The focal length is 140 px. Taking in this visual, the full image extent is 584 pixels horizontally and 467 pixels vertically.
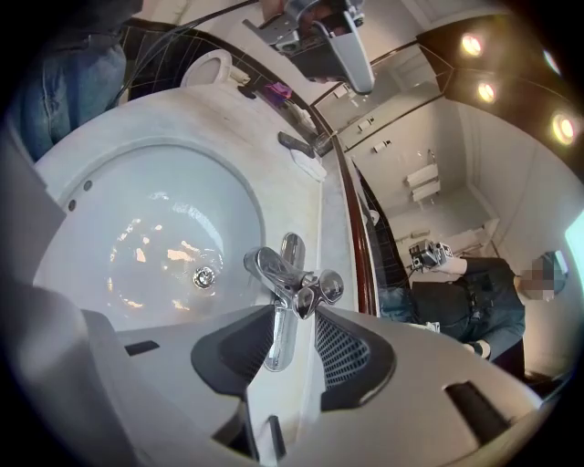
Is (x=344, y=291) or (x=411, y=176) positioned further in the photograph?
(x=411, y=176)

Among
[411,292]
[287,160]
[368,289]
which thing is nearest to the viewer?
[368,289]

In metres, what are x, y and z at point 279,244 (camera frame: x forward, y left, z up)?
(0.291, 0.029, -0.023)

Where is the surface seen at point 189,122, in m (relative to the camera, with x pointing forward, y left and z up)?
(0.221, 0.242, 0.260)

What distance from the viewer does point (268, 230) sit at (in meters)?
0.284

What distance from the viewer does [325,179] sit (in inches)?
22.60

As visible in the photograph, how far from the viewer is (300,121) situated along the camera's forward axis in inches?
28.94

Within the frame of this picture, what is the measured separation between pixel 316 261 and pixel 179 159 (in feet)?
1.327

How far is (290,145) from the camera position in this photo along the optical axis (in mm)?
478

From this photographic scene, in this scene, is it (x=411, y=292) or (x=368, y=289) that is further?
(x=411, y=292)

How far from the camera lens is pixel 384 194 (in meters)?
1.446

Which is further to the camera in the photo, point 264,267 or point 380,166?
point 380,166

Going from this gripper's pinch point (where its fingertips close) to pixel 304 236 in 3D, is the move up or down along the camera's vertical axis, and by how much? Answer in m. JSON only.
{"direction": "up", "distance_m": 0.047}

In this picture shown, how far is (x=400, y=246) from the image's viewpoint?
145.0cm

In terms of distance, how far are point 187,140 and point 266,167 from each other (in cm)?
20.7

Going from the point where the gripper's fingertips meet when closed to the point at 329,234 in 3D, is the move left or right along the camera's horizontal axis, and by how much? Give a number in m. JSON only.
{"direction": "right", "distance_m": 0.110}

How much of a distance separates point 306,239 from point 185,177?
32.6cm

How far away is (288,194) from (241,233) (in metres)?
0.173

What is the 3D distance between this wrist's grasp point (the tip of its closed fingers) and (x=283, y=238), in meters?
0.203

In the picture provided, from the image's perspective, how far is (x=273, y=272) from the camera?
0.141 metres

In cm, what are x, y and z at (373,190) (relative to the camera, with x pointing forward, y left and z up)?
(144.7, -94.4, 51.9)

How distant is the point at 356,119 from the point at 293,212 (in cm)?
129.2

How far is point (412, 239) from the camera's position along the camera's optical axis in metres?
1.361

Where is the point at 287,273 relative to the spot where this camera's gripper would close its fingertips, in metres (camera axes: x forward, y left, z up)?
(0.054, 0.000, 0.006)

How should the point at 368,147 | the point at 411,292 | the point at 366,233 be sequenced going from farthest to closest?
the point at 368,147
the point at 411,292
the point at 366,233

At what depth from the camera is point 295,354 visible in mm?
207

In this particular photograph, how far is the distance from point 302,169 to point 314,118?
72.2cm
